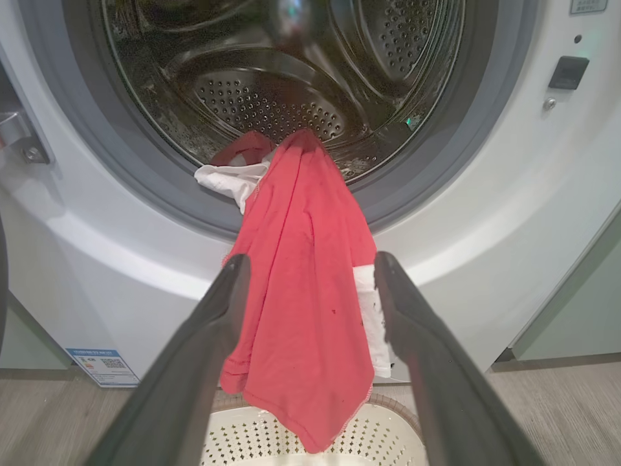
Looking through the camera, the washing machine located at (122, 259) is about thirty-one centimetres away.
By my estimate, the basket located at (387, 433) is thirty-eight centimetres from the camera.
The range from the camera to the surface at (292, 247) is twenty-nine centimetres.
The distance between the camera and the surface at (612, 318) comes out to forty centimetres.
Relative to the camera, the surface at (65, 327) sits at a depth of thirty-eight centimetres.
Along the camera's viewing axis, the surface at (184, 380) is seven centimetres out.
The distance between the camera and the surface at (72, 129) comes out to twenty-three centimetres.
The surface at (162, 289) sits thirty-three centimetres from the camera.
